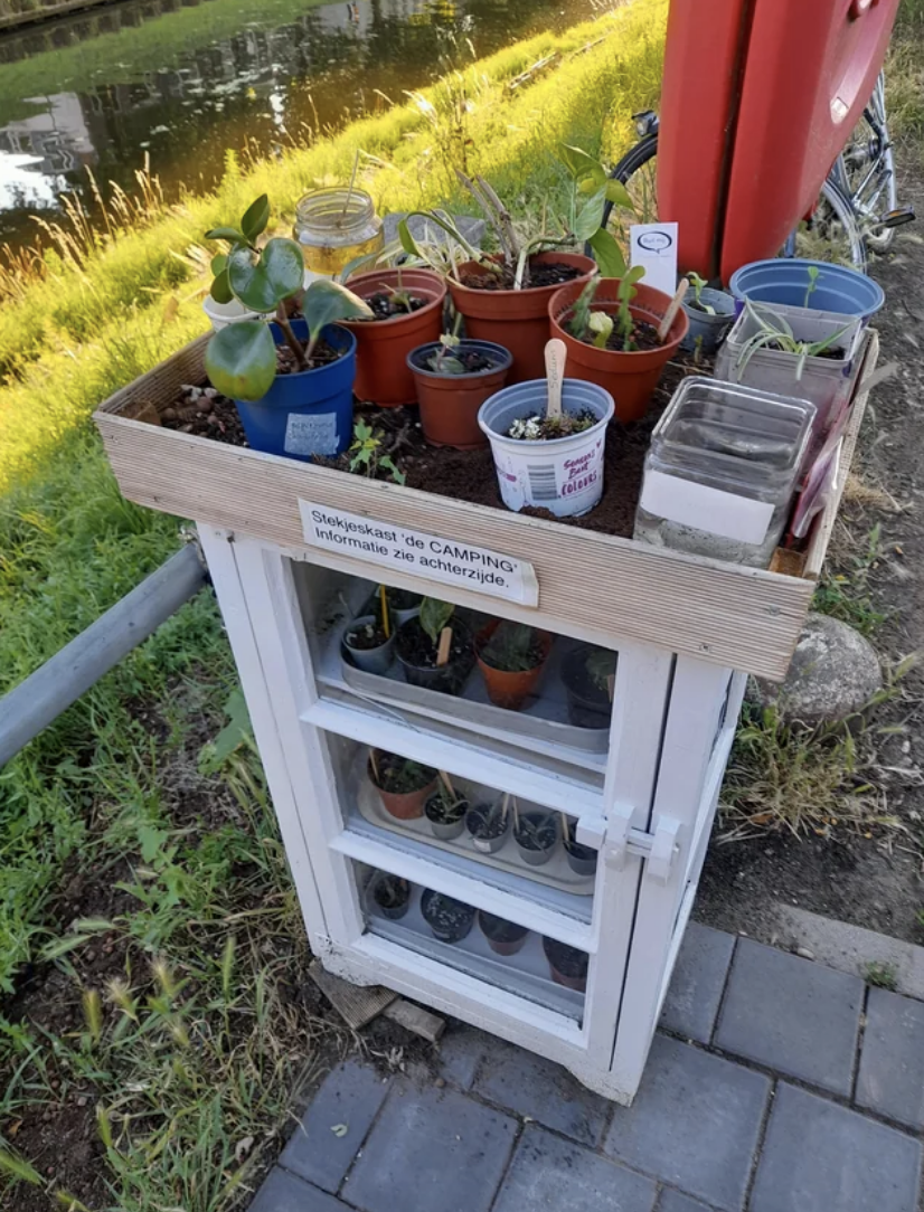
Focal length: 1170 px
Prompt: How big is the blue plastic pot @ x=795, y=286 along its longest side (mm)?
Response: About 134 millimeters

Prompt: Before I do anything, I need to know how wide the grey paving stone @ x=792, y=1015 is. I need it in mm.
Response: About 177 millimeters

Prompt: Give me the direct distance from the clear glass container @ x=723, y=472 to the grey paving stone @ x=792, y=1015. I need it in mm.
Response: About 828 millimeters

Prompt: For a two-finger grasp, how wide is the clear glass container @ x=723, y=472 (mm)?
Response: About 106 millimeters

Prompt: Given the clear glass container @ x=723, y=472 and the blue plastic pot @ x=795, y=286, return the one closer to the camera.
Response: The clear glass container

